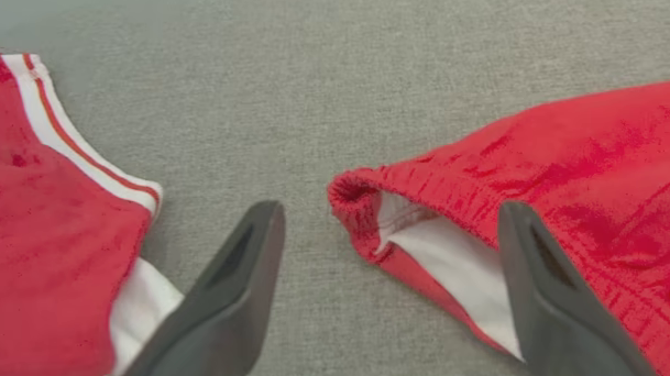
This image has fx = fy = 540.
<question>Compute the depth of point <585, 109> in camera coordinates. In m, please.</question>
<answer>0.164 m.</answer>
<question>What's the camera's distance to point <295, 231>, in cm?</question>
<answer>20.3 cm.</answer>
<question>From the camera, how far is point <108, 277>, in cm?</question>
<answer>17.6 cm.</answer>
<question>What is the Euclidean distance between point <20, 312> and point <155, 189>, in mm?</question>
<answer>66 mm.</answer>
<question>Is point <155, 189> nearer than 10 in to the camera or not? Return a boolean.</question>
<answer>True</answer>
